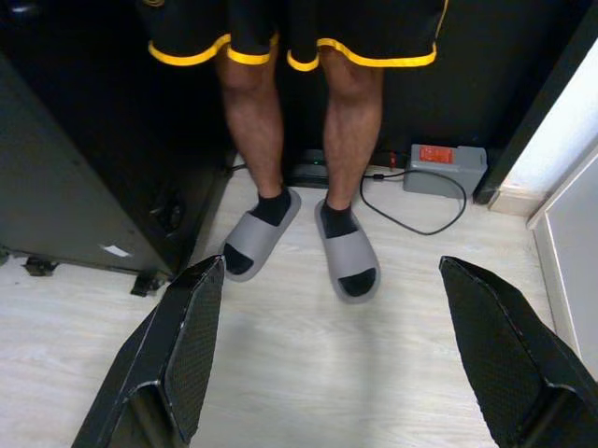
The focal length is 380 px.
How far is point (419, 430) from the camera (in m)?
0.67
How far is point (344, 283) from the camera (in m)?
0.81
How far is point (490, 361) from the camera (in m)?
0.08
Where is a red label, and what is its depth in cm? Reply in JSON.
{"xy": [439, 154], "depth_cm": 87.3}
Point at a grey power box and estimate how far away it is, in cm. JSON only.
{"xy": [462, 163], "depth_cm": 85.9}
